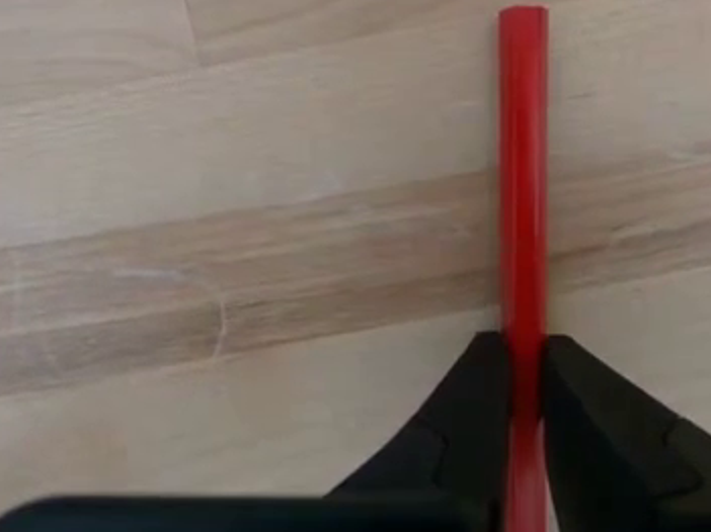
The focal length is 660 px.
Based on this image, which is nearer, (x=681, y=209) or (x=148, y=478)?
(x=681, y=209)

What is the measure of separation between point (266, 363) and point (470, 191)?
43mm

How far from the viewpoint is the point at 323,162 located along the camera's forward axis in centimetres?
10.3

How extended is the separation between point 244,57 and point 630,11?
59 mm

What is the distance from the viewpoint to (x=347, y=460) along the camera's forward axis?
0.111 m

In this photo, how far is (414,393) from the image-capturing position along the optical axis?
10.8 centimetres

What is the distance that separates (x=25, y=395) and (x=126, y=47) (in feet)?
0.193

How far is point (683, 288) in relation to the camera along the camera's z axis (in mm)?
98

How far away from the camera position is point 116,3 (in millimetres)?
104

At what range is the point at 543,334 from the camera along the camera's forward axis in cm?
10.1

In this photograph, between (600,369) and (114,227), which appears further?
(114,227)

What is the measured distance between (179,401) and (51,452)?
2.4 centimetres

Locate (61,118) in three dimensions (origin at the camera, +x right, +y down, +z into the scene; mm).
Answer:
(-45, -23, 108)

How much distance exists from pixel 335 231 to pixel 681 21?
0.062m

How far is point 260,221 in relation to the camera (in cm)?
10.6

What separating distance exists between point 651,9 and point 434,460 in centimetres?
7.4

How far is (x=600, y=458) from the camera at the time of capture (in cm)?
6.8

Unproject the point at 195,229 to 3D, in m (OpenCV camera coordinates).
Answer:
(-0.025, -0.006, 0.108)

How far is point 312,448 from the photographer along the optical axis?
0.366 feet

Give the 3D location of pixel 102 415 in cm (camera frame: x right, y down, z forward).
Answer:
(-4.1, 2.5, 11.6)
